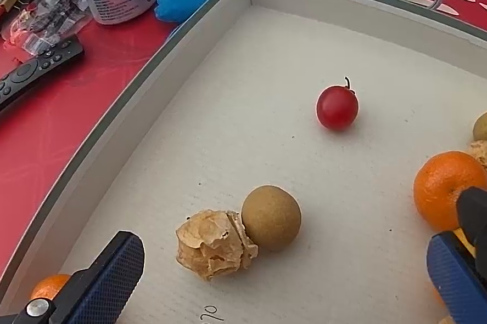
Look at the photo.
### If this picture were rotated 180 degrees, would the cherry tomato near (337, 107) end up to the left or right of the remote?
Left.

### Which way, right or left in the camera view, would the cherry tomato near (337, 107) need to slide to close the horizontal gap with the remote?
Left.

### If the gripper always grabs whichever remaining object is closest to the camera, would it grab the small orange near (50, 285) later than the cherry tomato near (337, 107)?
No.

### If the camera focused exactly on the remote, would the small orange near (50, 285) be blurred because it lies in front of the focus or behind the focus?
In front of the focus.

